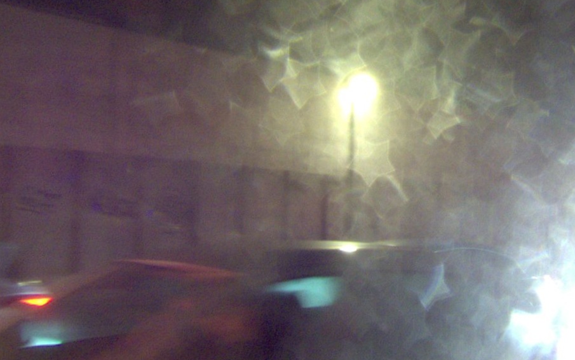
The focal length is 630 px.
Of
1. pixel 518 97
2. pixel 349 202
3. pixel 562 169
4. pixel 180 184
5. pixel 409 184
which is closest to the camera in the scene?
pixel 180 184

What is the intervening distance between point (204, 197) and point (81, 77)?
2.95 metres

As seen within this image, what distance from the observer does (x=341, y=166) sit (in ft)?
47.2

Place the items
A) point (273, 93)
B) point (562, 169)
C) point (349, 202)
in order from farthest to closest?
1. point (562, 169)
2. point (349, 202)
3. point (273, 93)

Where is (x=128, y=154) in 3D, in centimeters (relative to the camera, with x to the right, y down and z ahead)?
(-279, -42, 1166)

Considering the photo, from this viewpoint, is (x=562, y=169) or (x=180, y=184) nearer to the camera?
(x=180, y=184)

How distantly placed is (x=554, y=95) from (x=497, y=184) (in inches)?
114

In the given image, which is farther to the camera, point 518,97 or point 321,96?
point 518,97

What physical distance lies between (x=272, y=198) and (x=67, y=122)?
4177mm

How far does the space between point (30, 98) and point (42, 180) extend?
50.2 inches

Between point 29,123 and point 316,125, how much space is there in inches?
228

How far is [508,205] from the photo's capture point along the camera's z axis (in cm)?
1785

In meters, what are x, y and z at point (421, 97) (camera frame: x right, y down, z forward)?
(3.43, -2.01, 15.92)

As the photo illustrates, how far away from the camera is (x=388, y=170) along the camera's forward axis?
1517 cm

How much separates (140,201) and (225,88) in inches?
109

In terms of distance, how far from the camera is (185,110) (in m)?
12.3

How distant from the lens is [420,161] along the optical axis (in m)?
15.9

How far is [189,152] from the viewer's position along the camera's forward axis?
12.3 m

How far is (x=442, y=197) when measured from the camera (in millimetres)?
16247

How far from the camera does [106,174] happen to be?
11.4 meters

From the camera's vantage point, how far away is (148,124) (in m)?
11.9

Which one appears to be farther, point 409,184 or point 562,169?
point 562,169

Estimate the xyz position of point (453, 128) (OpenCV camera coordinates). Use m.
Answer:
(4.46, -1.32, 16.64)
